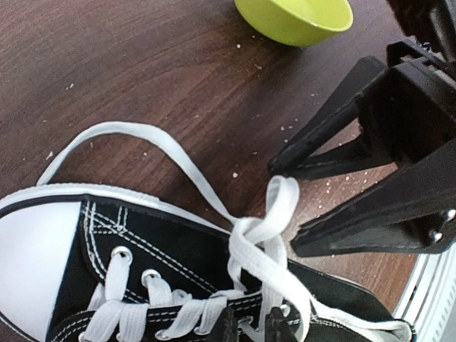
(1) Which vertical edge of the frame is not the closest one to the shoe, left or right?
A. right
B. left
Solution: A
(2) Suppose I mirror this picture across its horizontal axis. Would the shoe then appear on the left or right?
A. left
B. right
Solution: A
